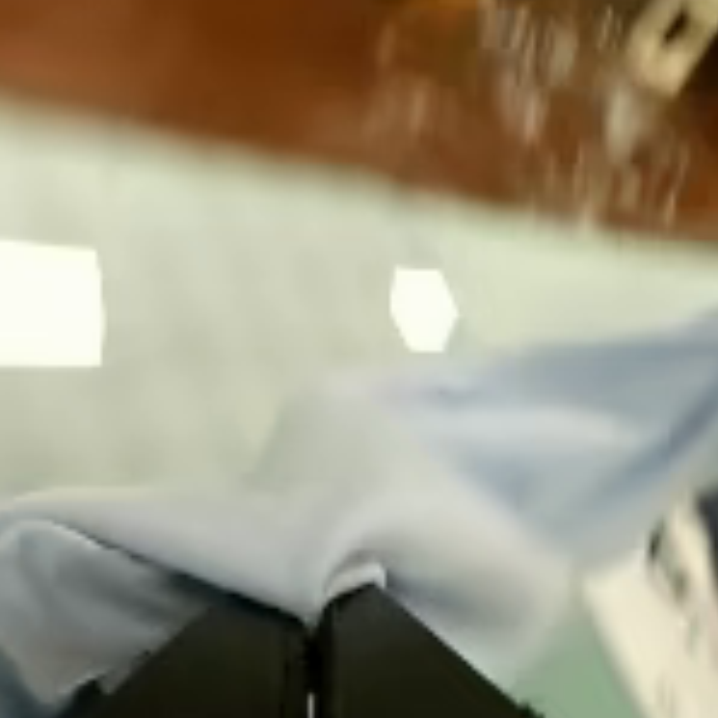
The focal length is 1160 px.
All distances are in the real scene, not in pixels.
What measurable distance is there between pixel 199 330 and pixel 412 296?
277mm

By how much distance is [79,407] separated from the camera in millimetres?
674

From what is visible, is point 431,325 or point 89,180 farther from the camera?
point 431,325

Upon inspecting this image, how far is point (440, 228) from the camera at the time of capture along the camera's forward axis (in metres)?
1.131

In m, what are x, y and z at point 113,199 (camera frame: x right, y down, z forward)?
(-0.167, -0.108, 0.789)

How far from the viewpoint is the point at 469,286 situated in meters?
1.102

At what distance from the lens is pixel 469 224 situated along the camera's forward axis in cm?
118.6

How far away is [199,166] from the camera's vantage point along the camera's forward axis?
0.892 meters

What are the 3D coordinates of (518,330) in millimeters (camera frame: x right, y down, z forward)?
(153, -28, 1122)

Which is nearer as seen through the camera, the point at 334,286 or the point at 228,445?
the point at 228,445

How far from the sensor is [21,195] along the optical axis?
0.727m

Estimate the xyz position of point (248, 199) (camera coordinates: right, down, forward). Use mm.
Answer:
(-87, -124, 909)

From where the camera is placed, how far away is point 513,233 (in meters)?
1.242

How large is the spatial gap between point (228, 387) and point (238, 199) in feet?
0.618

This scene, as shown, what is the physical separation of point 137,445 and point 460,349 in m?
0.402

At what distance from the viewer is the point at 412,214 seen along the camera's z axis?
3.623 ft

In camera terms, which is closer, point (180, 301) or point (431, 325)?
point (180, 301)

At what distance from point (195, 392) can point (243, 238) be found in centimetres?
17.0

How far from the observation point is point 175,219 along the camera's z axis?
2.718 feet

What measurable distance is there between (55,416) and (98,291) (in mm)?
107

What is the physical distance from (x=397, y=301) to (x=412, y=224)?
0.126 metres
